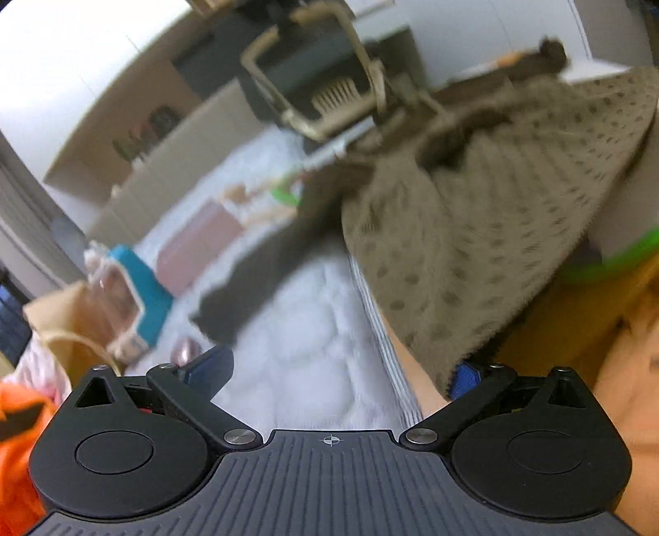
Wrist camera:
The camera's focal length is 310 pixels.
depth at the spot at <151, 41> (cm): 115
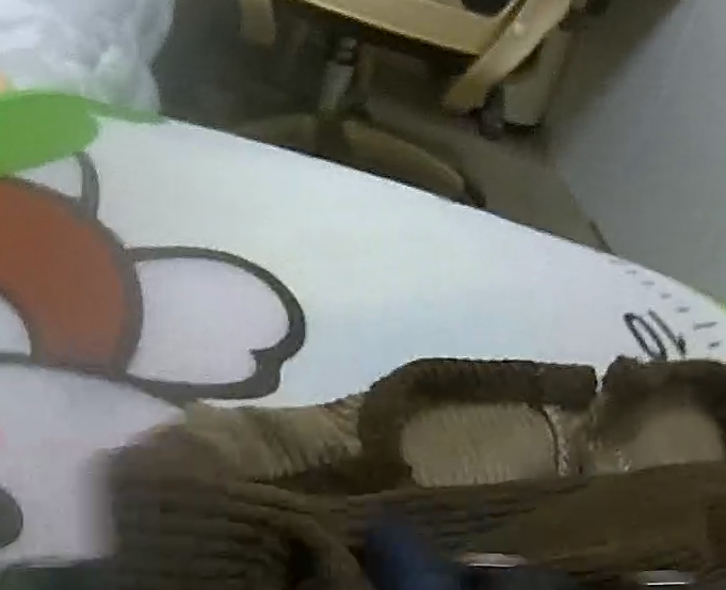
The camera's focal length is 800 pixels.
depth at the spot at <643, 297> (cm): 28
